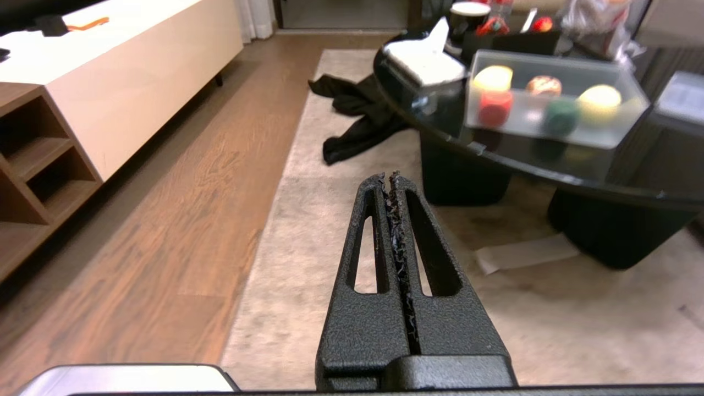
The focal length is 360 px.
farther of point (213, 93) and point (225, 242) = Point (213, 93).
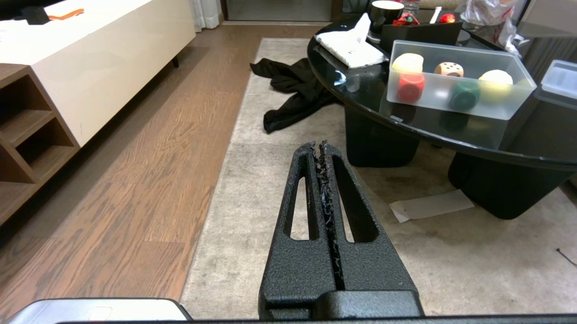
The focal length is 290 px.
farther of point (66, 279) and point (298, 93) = Point (298, 93).
